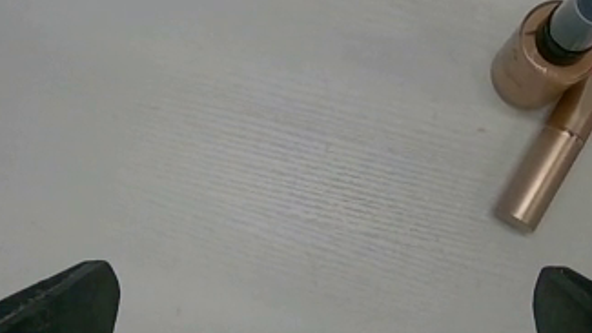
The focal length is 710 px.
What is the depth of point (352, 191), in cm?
33.8
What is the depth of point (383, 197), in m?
0.338
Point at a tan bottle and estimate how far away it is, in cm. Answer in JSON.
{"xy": [563, 50], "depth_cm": 28.0}
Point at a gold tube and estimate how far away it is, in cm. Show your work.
Pixel: (547, 153)
Endpoints: (534, 140), (573, 163)
Size in the image = √((573 - 534)² + (163 - 140)²) = 45 px
Real size ≈ 2.1 cm
Distance from the camera = focal length × real size / size in the image = 710 × 2.1 / 45 = 33.1 cm
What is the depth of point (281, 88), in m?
0.343
